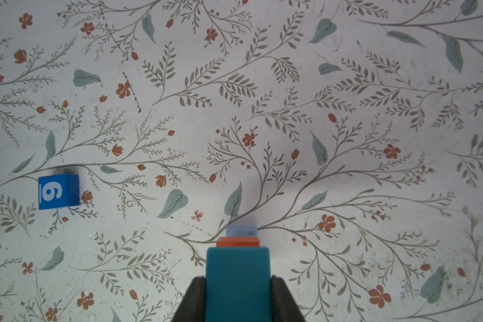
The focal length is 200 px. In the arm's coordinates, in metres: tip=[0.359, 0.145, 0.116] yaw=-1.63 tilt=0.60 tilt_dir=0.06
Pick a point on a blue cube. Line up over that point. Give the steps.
Blue cube: at (57, 187)
Going straight down, the gripper lands at: (236, 289)
Error right in the image ≈ -0.178 m
Error up in the image ≈ 0.054 m
Image right, in the arm's axes = (cos(yaw), sin(yaw)) = (cos(-1.63), sin(-1.63)) = (-0.059, -0.998)
Image up, in the arm's axes = (-sin(yaw), cos(yaw)) = (0.998, -0.059)
Move = error right × image right + error up × image up = -0.178 × (-0.059, -0.998) + 0.054 × (0.998, -0.059) = (0.064, 0.174) m
Target = tip + move = (0.359, 0.145) + (0.064, 0.174) = (0.423, 0.319) m
Length of the move = √(0.064² + 0.174²) = 0.185 m
Already lined up (within 0.02 m)? 0.185 ≥ 0.02, so no
